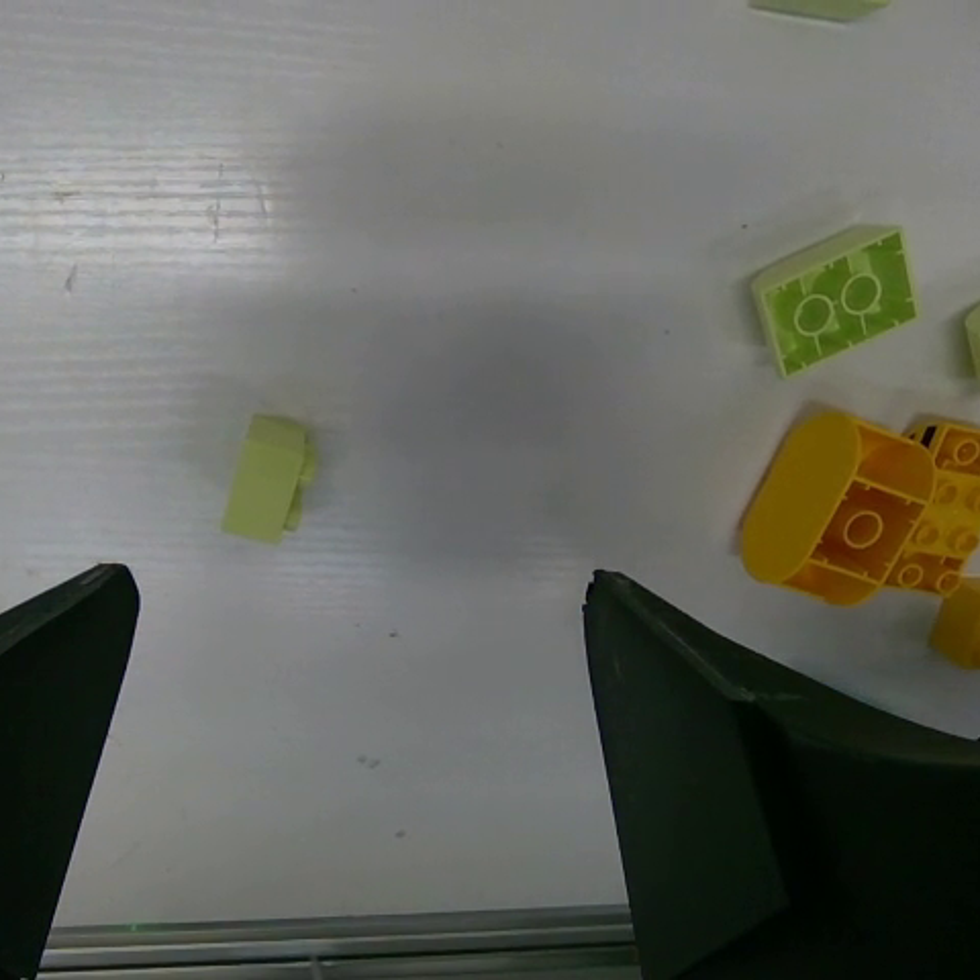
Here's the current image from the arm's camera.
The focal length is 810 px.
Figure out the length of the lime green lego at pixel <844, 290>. 4.8 centimeters
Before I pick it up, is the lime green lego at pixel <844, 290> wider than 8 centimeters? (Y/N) N
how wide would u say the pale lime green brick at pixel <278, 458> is 2.1 centimeters
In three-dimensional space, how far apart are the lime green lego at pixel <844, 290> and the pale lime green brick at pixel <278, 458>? 18.6 centimeters
